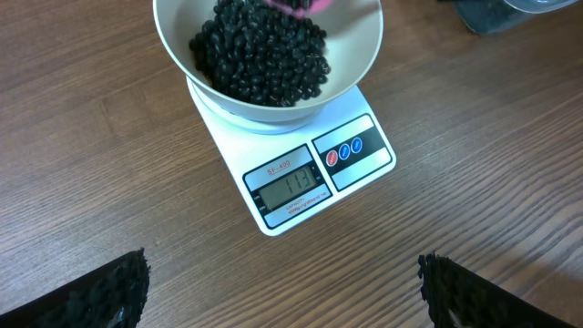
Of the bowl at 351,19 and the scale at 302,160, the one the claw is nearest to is the scale.
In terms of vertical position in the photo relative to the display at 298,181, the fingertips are further down.
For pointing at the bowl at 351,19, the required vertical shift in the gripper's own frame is up.
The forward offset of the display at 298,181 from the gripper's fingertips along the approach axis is 16.9 cm.
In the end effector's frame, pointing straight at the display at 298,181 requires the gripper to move down.
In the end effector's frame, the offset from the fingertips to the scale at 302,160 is 1.0 cm to the right, 4.6 cm down and 18.0 cm forward.
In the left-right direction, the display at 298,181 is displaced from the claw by 0.5 cm to the right.
